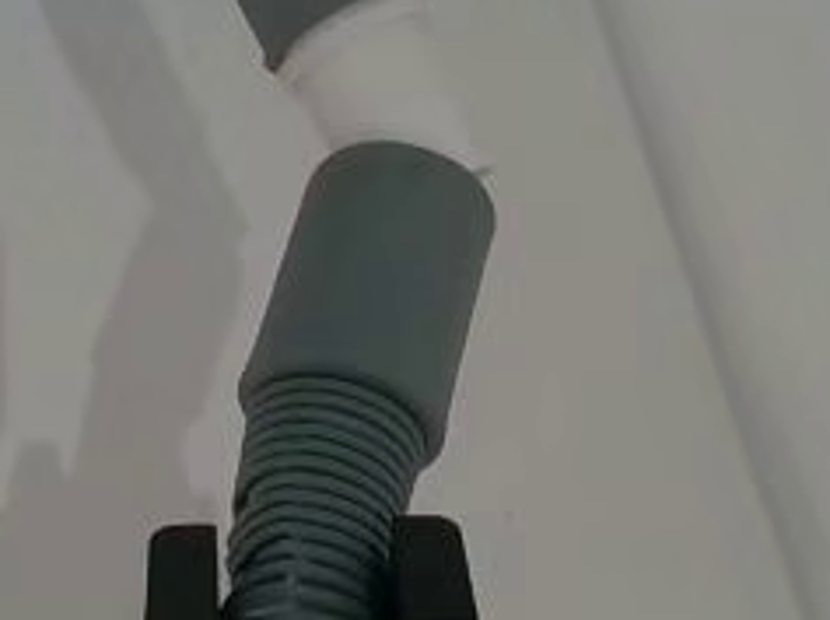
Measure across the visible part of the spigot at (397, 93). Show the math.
Real span ≈ 1.8 cm
Endpoints: (317, 123), (446, 76)
Span in the image = √((446 - 317)² + (123 - 76)²) = 137 px
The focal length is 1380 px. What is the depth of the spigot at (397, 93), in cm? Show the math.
Distance from the camera = focal length · real span / span in the image = 1380 · 1.8 / 137 = 18.1 cm
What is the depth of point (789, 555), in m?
0.344
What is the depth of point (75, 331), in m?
0.268
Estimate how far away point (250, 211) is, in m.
0.298
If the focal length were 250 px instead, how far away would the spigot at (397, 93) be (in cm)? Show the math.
Distance from the camera = focal length · real span / span in the image = 250 · 1.8 / 137 = 3.3 cm
